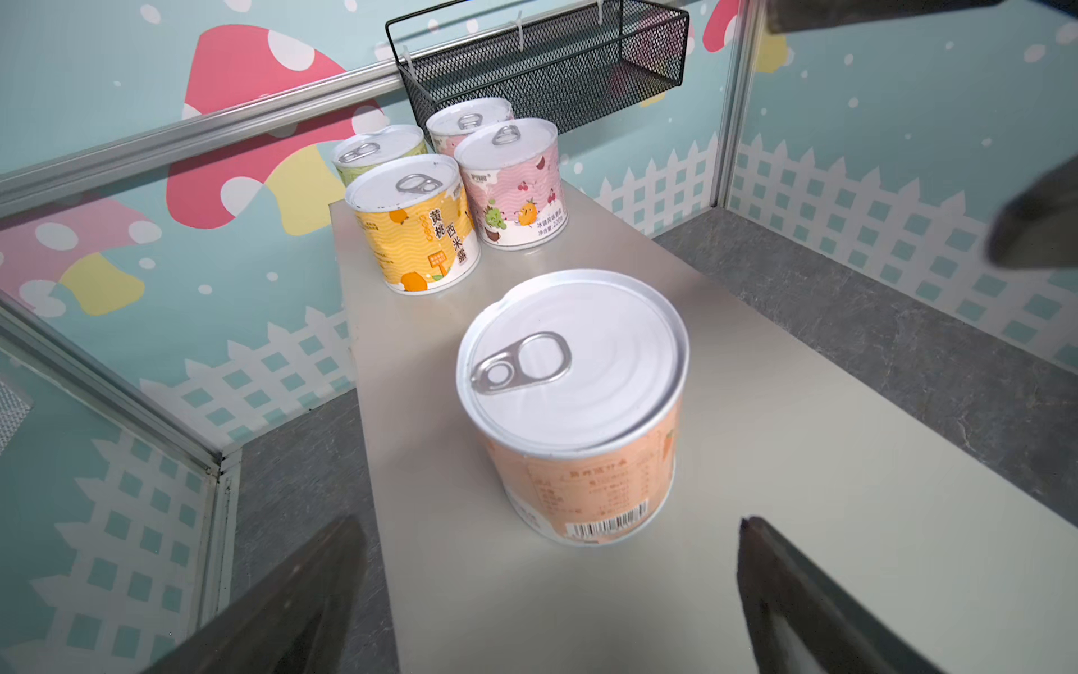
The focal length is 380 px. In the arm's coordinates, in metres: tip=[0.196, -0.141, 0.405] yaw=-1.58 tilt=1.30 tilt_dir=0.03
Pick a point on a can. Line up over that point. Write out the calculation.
Can: at (574, 354)
Where the gripper would land: (567, 602)
Error right in the picture ≈ 0.013 m
Error up in the picture ≈ 0.050 m
Picture right, in the arm's axes = (cos(yaw), sin(yaw)) = (cos(-1.58), sin(-1.58)) = (-0.009, -1.000)
Picture up, in the arm's axes = (-sin(yaw), cos(yaw)) = (1.000, -0.009)
Move = error right × picture right + error up × picture up = 0.013 × (-0.009, -1.000) + 0.050 × (1.000, -0.009) = (0.050, -0.013) m
Goal = tip + move = (0.196, -0.141) + (0.050, -0.013) = (0.246, -0.154) m
Length of the move = √(0.050² + (-0.013)²) = 0.052 m
Already lined up (within 0.02 m)? 0.052 ≥ 0.02, so no
